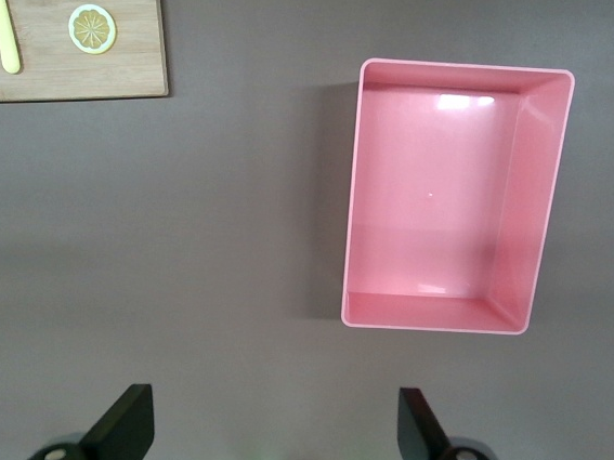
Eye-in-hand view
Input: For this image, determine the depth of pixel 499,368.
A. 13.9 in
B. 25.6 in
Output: B
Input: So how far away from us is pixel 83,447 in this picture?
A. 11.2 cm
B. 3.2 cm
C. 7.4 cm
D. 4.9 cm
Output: A
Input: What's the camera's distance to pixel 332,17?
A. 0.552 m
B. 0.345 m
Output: A
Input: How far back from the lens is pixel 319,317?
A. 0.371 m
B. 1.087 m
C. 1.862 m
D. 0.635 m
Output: D
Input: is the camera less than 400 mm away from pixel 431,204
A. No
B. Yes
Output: A
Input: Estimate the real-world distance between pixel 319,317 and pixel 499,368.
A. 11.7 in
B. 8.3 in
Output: A
